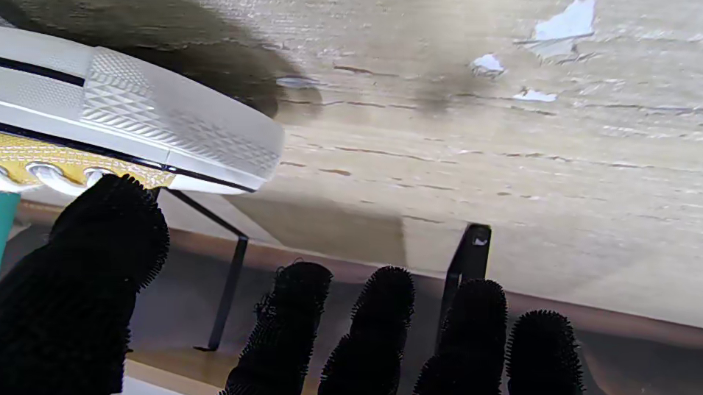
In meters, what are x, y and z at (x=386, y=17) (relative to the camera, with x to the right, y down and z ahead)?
(0.010, -0.052, 0.123)

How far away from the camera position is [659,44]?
0.374 feet

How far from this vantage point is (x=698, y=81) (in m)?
0.124

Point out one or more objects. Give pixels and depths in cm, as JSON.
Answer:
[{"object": "white toe cap", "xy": [175, 126], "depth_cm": 12.8}]

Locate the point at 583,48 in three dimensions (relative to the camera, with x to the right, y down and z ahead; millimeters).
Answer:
(64, -41, 121)

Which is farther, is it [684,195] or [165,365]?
[165,365]

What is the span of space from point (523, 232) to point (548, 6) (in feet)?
0.620

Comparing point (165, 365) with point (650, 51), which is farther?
point (165, 365)

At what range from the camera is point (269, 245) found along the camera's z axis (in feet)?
1.747

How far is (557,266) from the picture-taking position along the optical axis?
336 millimetres

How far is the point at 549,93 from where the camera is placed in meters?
0.141

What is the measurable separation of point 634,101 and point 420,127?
0.072m

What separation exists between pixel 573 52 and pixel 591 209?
0.124m

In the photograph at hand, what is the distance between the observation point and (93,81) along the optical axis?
11.9cm

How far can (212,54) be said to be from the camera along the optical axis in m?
0.156

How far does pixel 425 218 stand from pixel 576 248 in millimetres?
101

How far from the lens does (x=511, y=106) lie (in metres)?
0.152

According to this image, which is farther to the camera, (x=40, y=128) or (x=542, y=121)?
(x=542, y=121)
